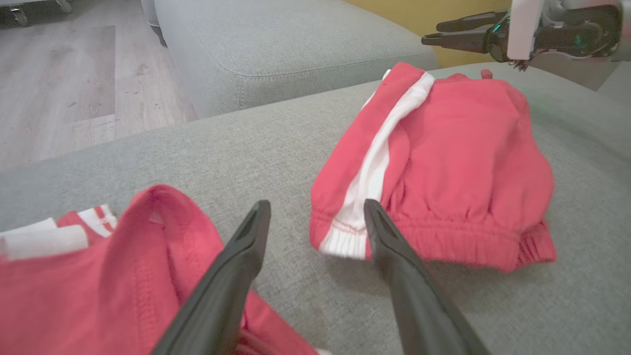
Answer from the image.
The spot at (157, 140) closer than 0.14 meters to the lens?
no
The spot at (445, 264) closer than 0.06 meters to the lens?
no
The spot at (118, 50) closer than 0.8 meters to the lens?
no
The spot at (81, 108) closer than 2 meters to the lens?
yes
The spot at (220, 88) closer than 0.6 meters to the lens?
yes
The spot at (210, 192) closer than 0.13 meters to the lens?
no
